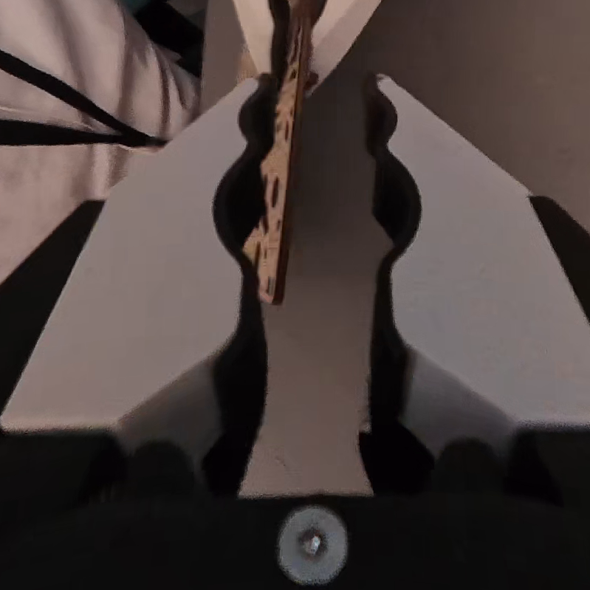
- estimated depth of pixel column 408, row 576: 5.6 centimeters
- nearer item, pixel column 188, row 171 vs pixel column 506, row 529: pixel column 506, row 529
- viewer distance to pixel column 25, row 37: 33.9 centimeters
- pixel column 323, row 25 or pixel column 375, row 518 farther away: pixel column 323, row 25
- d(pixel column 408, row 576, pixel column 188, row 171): 6.7 centimeters
